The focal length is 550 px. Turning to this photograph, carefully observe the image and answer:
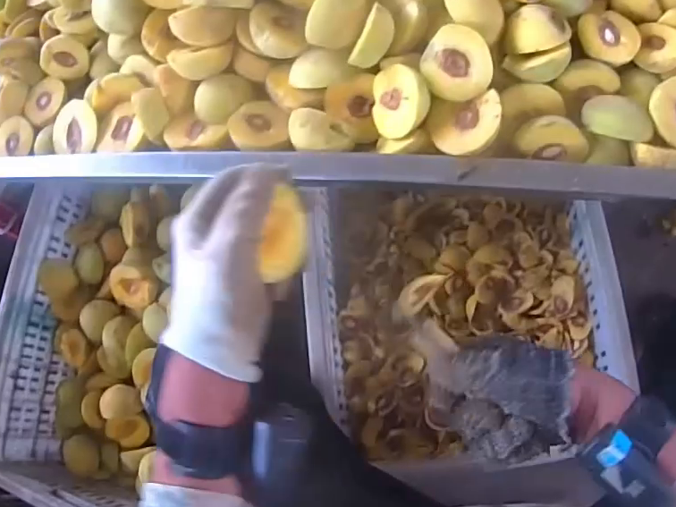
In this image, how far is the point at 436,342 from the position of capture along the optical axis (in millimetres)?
375

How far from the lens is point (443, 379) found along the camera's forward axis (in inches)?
14.17

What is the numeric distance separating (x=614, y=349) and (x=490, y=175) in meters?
0.286

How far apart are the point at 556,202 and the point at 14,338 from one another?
31.63 inches

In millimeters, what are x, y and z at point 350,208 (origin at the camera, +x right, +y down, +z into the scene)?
(18, -63, 765)

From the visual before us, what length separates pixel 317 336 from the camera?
60.2cm

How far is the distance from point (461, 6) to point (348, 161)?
0.549 feet

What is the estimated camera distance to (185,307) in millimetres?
328

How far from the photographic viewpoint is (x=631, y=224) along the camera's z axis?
78.3 centimetres

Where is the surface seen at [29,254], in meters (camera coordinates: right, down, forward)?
(-0.468, 0.004, 0.739)

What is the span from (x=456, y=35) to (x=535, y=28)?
0.236 ft

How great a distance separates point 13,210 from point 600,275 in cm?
92.4

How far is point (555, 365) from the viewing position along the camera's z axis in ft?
1.163

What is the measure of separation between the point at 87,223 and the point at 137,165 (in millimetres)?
396

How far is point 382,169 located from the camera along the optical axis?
44.5cm

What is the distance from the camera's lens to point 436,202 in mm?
744

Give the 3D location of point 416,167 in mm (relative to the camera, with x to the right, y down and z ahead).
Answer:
(64, -71, 445)

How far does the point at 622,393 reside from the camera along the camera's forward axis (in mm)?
351
